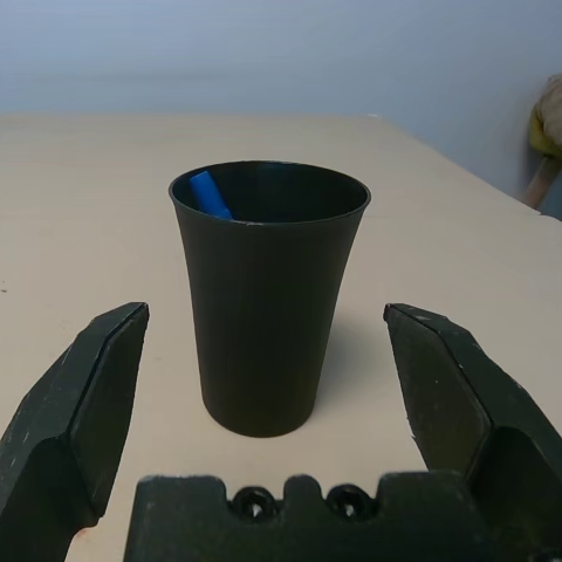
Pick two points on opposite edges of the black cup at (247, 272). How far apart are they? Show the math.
True size ~ 12.9 cm
Edges: (209, 413), (278, 163)
Size in the image = sqrt((278 - 209)**2 + (413 - 163)**2) = 259 px
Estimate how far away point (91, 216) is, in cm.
47.6
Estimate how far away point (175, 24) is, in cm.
125.0
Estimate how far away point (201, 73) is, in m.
1.31
